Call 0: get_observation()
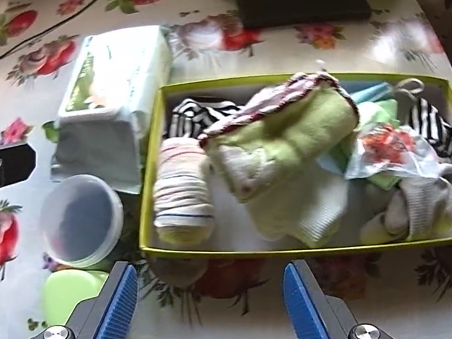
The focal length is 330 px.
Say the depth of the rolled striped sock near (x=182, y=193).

24.1 centimetres

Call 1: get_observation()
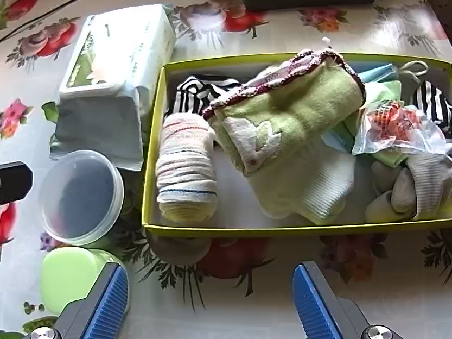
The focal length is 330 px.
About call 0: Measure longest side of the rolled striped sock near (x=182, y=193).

8.4 centimetres

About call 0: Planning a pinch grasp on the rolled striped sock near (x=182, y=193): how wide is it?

4.2 centimetres

